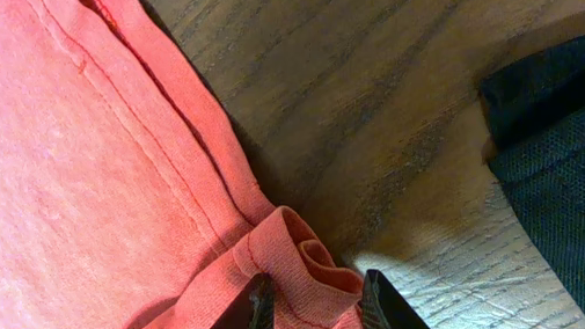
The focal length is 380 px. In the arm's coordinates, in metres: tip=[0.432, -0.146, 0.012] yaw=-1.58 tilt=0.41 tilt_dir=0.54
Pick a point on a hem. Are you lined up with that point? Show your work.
Hem: pixel (294, 260)
Spot straight below the gripper: (319, 291)
Error right in the picture: about -0.007 m
Error up in the picture: about 0.009 m
Picture right, in the arm's axes = (cos(yaw), sin(yaw)) = (cos(-1.58), sin(-1.58)) = (-0.009, -1.000)
Picture up, in the arm's axes = (-sin(yaw), cos(yaw)) = (1.000, -0.009)
Move = error right * picture right + error up * picture up = -0.007 * (-0.009, -1.000) + 0.009 * (1.000, -0.009) = (0.009, 0.007) m
New position = tip + move = (0.432, -0.146) + (0.009, 0.007) = (0.441, -0.139) m
Length of the move = sqrt(0.009^2 + 0.007^2) = 0.011 m
Lined up (within 0.02 m)? 0.011 < 0.02, so yes
